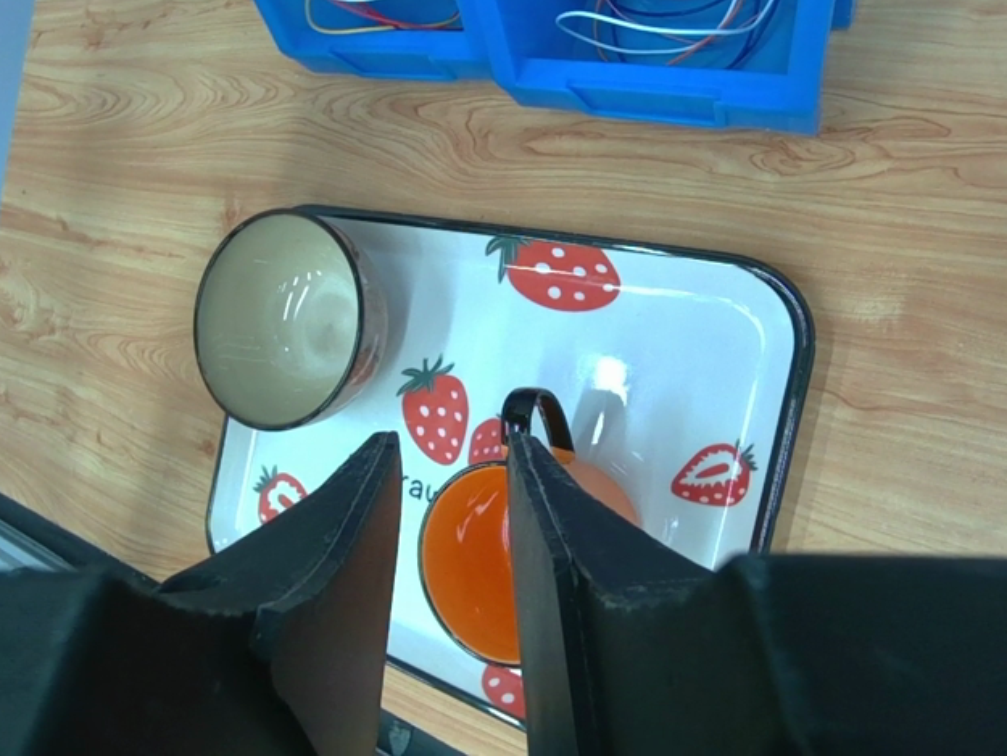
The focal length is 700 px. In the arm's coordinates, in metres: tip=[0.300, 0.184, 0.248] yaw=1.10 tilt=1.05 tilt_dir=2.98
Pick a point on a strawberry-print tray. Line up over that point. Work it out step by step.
Strawberry-print tray: pixel (659, 332)
Going straight down, the gripper lands at: (673, 433)
Gap right in the image ≈ -0.005 m
Gap up in the image ≈ 0.052 m
Image right, in the arm's axes = (cos(yaw), sin(yaw)) = (cos(1.10), sin(1.10)) = (0.454, 0.891)
Image up, in the arm's axes = (-sin(yaw), cos(yaw)) = (-0.891, 0.454)
Move = gap right · image right + gap up · image up = -0.005 · (0.454, 0.891) + 0.052 · (-0.891, 0.454) = (-0.049, 0.019) m
Goal = tip + move = (0.300, 0.184) + (-0.049, 0.019) = (0.251, 0.203) m
Length of the move = √((-0.049)² + 0.019²) = 0.053 m
Lined up before the move (within 0.02 m)? 0.053 ≥ 0.02, so no
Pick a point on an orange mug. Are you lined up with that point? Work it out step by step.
Orange mug: pixel (464, 534)
Going straight down, the gripper lands at: (673, 433)
Gap right in the image ≈ -0.086 m
Gap up in the image ≈ -0.047 m
Image right, in the arm's axes = (cos(yaw), sin(yaw)) = (cos(1.10), sin(1.10)) = (0.454, 0.891)
Image up, in the arm's axes = (-sin(yaw), cos(yaw)) = (-0.891, 0.454)
Move = gap right · image right + gap up · image up = -0.086 · (0.454, 0.891) + (-0.047) · (-0.891, 0.454) = (0.003, -0.098) m
Goal = tip + move = (0.300, 0.184) + (0.003, -0.098) = (0.303, 0.086) m
Length of the move = √(0.003² + (-0.098)²) = 0.098 m
Lined up (within 0.02 m)? 0.098 ≥ 0.02, so no
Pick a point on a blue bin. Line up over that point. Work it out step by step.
Blue bin: pixel (440, 55)
Going straight down, the gripper lands at: (673, 433)
Gap right in the image ≈ -0.105 m
Gap up in the image ≈ 0.205 m
Image right, in the arm's axes = (cos(yaw), sin(yaw)) = (cos(1.10), sin(1.10)) = (0.454, 0.891)
Image up, in the arm's axes = (-sin(yaw), cos(yaw)) = (-0.891, 0.454)
Move = gap right · image right + gap up · image up = -0.105 · (0.454, 0.891) + 0.205 · (-0.891, 0.454) = (-0.230, 0.000) m
Goal = tip + move = (0.300, 0.184) + (-0.230, 0.000) = (0.070, 0.184) m
Length of the move = √((-0.230)² + 0.000²) = 0.230 m
Lined up before the move (within 0.02 m)? 0.230 ≥ 0.02, so no
